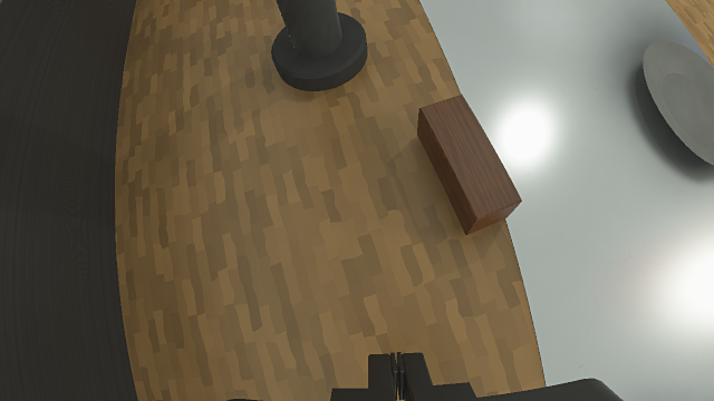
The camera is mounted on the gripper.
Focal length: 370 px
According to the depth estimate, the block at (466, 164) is 23 cm from the camera.
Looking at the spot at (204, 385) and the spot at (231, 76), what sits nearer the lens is the spot at (204, 385).
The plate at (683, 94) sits 27 cm from the camera.
